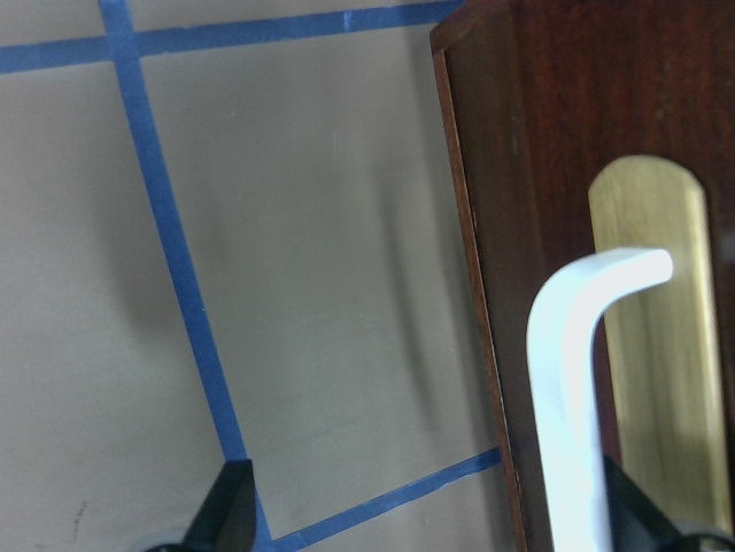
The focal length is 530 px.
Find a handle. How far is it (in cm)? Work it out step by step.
Pixel: (569, 392)
Endpoints: (550, 526), (611, 249)
Apparent span = sqrt((611 - 550)**2 + (526 - 249)**2) = 284 px
Actual span ~ 7.5 cm
Distance from the camera = focal length * actual span / apparent span = 530 * 7.5 / 284 = 14.0 cm
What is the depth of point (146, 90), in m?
0.23
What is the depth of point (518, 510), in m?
0.29
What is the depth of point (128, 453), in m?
0.24
